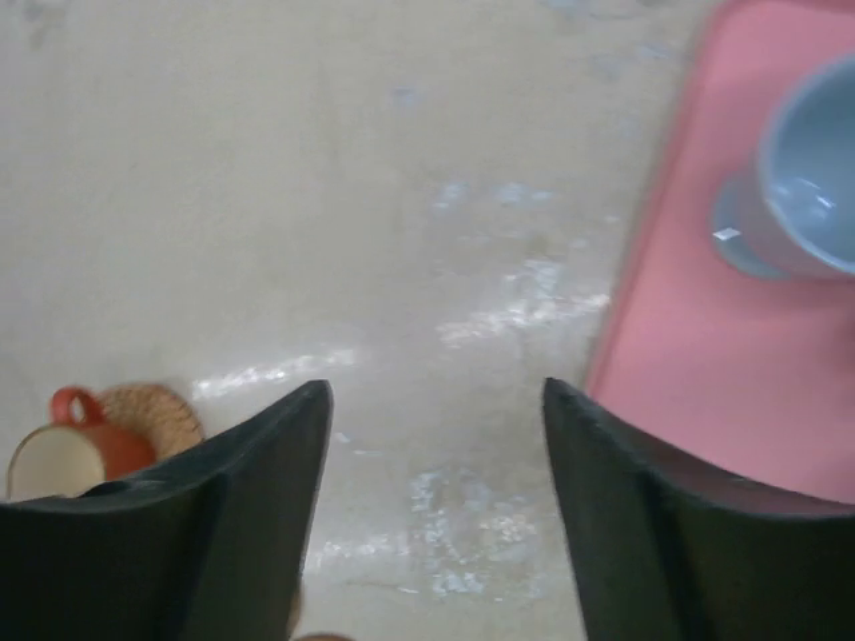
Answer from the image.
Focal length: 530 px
Prompt: Can you tell me if the woven coaster at (147,407) is right or left of the pink tray at (723,361) in this shot?
1) left 2) right
Response: 1

Prompt: Is 20 centimeters forward too far, in the sense that the gripper's fingertips would go past the woven coaster at (147,407)?
1) Yes 2) No
Response: 1

Prompt: Relative to the photo, should the pink tray at (723,361) be pushed down or up so it arrives at the grey cup at (791,172)?
1) up 2) down
Response: 1

Prompt: What horizontal direction, left or right, takes the woven coaster at (147,407) to the grey cup at (791,172) in this picture?
1) left 2) right
Response: 2

Prompt: Is 20 centimeters of forward travel enough to carry the fingertips beyond the point where they line up with the pink tray at (723,361)?
1) No 2) Yes
Response: 2

Prompt: Toward the grey cup at (791,172), does the woven coaster at (147,407) need to move up or down in the image?
1) up 2) down
Response: 1

